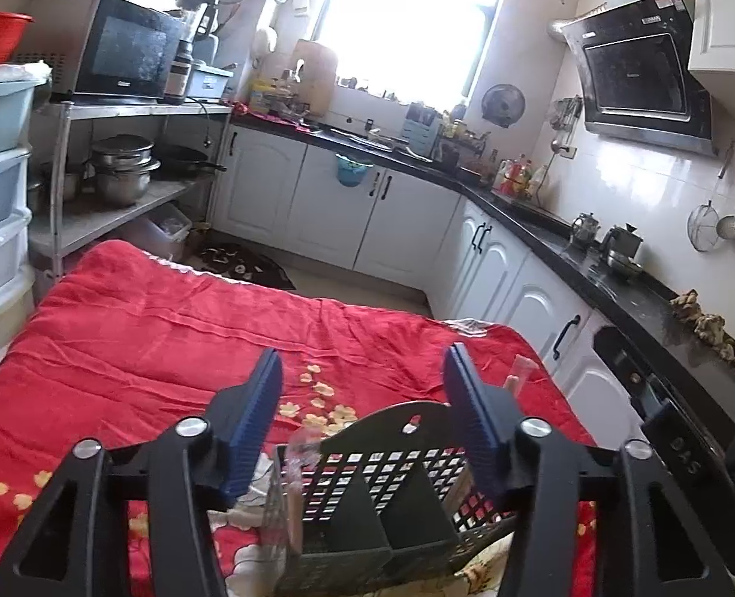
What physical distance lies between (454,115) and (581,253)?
4.758 feet

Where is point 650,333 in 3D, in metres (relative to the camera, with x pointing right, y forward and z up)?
(0.522, 0.536, -0.076)

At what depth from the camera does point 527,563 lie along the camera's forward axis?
0.152ft

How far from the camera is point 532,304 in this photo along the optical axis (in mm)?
1008

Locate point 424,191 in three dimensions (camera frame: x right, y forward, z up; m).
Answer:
(0.292, 1.805, 0.538)

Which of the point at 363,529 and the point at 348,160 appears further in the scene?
the point at 348,160

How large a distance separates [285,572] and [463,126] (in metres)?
2.370

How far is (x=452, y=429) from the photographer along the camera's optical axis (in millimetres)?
248

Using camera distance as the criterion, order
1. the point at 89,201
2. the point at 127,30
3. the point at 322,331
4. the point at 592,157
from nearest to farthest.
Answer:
1. the point at 322,331
2. the point at 127,30
3. the point at 89,201
4. the point at 592,157

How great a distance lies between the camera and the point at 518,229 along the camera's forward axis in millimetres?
1157

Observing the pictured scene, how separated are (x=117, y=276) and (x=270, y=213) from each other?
1.476m

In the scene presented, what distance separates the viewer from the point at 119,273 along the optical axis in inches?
17.76

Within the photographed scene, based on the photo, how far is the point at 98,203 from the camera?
94.2cm

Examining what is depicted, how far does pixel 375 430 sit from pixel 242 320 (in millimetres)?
328

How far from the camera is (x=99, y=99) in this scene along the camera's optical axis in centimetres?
64.1

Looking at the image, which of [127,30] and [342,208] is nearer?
[127,30]

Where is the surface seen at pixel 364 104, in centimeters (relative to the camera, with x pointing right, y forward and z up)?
(-1.1, 210.1, 121.4)

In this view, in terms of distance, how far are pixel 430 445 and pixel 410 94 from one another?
2.361 m

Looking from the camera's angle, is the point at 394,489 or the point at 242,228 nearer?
the point at 394,489

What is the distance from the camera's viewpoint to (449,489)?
0.886 ft

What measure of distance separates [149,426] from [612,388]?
2.548ft

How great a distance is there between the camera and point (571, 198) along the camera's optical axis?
1.716 metres

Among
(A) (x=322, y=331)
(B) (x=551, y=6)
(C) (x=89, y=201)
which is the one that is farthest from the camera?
(B) (x=551, y=6)
